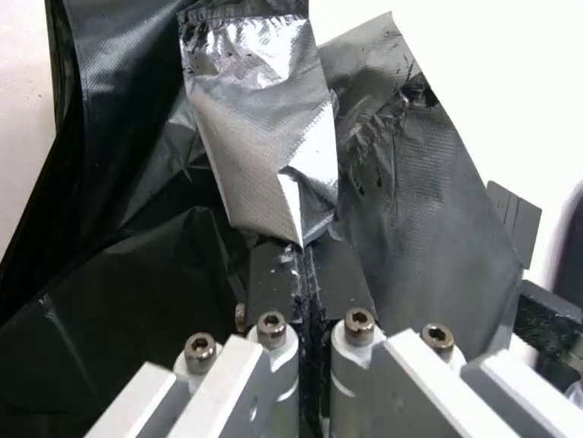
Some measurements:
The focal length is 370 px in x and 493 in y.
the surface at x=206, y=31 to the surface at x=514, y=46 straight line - 22 inches.
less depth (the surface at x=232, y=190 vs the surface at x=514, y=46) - The surface at x=232, y=190.
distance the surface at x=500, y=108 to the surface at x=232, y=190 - 21 inches.
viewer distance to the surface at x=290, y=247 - 5 inches.
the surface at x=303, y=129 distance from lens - 6 inches.
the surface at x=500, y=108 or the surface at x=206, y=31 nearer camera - The surface at x=206, y=31.
